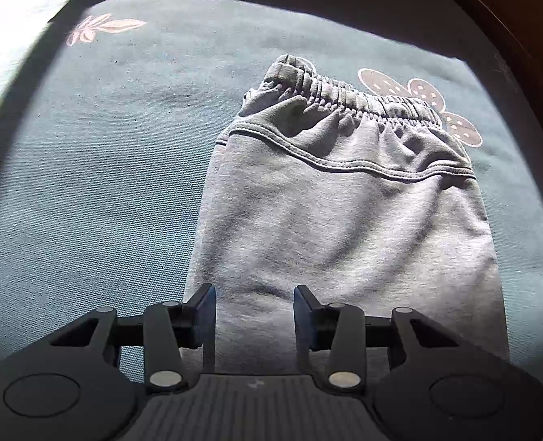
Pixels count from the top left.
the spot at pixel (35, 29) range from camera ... 37.7 centimetres
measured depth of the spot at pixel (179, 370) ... 5.7 centimetres
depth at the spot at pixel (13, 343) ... 16.9 centimetres
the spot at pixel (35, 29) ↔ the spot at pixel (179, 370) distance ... 70.6 centimetres
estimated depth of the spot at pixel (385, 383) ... 5.1 centimetres
